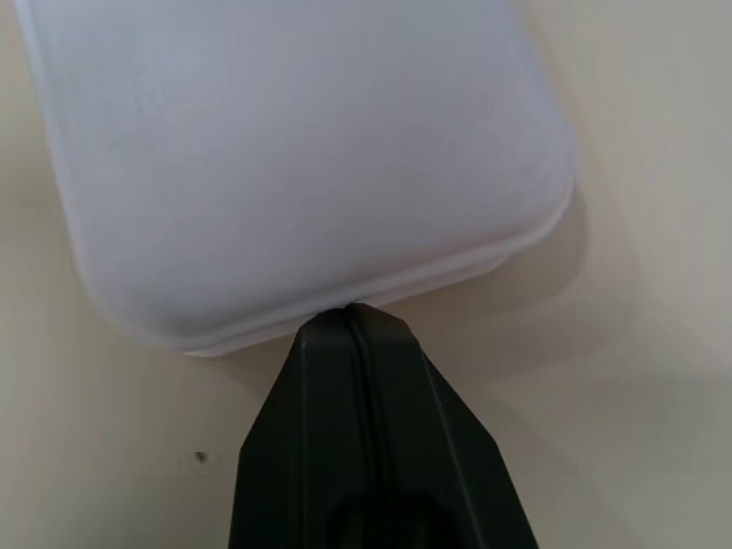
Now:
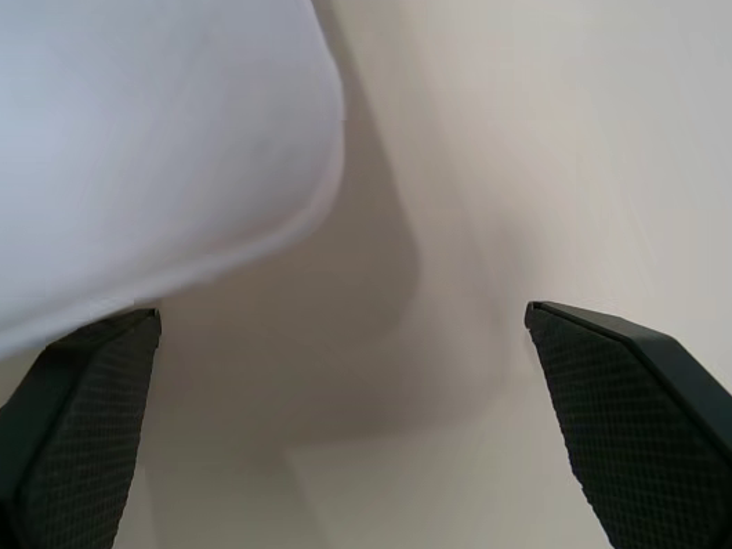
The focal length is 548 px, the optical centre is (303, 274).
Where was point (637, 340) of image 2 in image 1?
on the gripper
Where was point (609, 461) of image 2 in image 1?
on the gripper
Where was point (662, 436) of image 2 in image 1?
on the gripper
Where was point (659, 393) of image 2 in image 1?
on the gripper
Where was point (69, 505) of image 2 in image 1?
on the gripper
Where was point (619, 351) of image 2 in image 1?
on the gripper
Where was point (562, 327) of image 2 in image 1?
on the gripper
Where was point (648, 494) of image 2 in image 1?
on the gripper
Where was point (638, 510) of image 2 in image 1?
on the gripper
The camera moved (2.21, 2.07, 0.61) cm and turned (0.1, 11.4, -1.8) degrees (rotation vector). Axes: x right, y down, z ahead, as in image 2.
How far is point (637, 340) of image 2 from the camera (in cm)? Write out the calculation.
Same point in image 1: it moves with the camera, so can't triangulate
Depth by eye ≈ 7.1 cm
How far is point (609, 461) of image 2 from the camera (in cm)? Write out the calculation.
Same point in image 1: it moves with the camera, so can't triangulate
Depth by eye ≈ 7.9 cm
